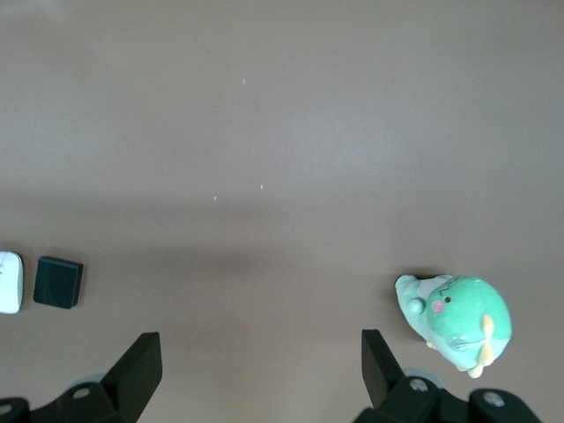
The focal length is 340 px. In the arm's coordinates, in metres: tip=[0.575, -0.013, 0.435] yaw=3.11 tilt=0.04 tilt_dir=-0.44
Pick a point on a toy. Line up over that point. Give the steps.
Toy: pixel (456, 313)
Going straight down, the gripper lands at: (284, 221)
Gap right in the image ≈ 0.228 m
Gap up in the image ≈ -0.104 m
Image right, in the arm's axes = (cos(yaw), sin(yaw)) = (cos(3.11), sin(3.11)) = (-1.000, 0.032)
Image up, in the arm's axes = (-sin(yaw), cos(yaw)) = (-0.032, -1.000)
Move = gap right * image right + gap up * image up = 0.228 * (-1.000, 0.032) + (-0.104) * (-0.032, -1.000) = (-0.225, 0.111) m
New position = tip + move = (0.575, -0.013) + (-0.225, 0.111) = (0.350, 0.098) m
Length of the move = sqrt((-0.225)^2 + 0.111^2) = 0.251 m
Lined up before the move (within 0.02 m)? 0.251 >= 0.02, so no
